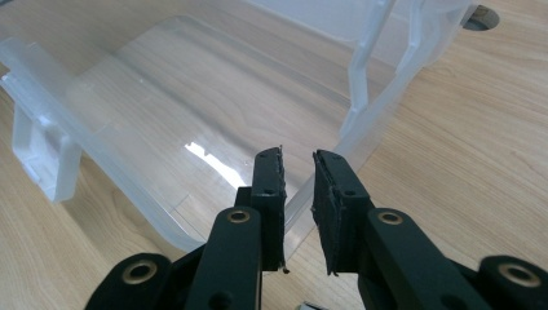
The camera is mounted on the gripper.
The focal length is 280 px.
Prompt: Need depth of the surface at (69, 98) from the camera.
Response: 293 mm.

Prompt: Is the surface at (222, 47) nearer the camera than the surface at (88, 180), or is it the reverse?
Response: That would be the surface at (88, 180).

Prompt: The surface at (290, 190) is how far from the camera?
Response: The surface at (290, 190) sits about 219 mm away.

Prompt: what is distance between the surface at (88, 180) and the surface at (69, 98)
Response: 112 mm or so.

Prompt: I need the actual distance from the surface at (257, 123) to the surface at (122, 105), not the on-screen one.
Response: It's about 143 mm.

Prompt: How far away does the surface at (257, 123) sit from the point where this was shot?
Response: I'd say 256 mm.

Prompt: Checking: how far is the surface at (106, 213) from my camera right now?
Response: It's roughly 222 mm from the lens.

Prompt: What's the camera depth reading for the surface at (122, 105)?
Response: 282 mm.

